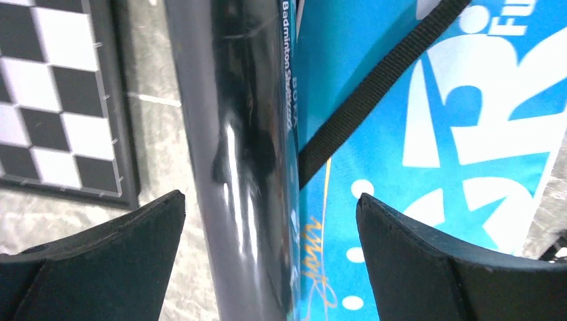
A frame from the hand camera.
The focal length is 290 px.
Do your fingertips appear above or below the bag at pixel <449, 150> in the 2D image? The fingertips appear below the bag at pixel <449, 150> in the 2D image.
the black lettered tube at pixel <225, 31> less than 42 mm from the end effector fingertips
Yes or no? No
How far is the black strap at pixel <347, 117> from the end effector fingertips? That's about 76 mm.
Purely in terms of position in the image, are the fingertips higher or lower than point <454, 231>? The fingertips are higher in the image.
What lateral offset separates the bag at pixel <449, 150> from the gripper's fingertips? 113 mm right, more or less.
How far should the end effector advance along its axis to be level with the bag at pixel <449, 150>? Still 43 mm.
